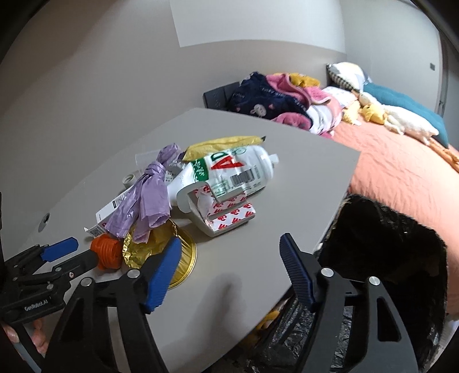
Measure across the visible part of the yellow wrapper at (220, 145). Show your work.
True size ≈ 13.1 cm
Endpoints: (184, 155), (258, 136)
Size in pixels = √((258 - 184)² + (155 - 136)²) = 76 px
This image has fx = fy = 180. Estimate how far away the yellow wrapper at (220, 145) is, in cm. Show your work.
Distance from the camera = focal length × true size / size in pixels = 180 × 13.1 / 76 = 31.0 cm
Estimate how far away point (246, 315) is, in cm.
12.7
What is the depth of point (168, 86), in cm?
43.1
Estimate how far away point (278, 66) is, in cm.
71.5
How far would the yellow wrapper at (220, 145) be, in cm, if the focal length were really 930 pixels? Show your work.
Distance from the camera = focal length × true size / size in pixels = 930 × 13.1 / 76 = 160.3 cm
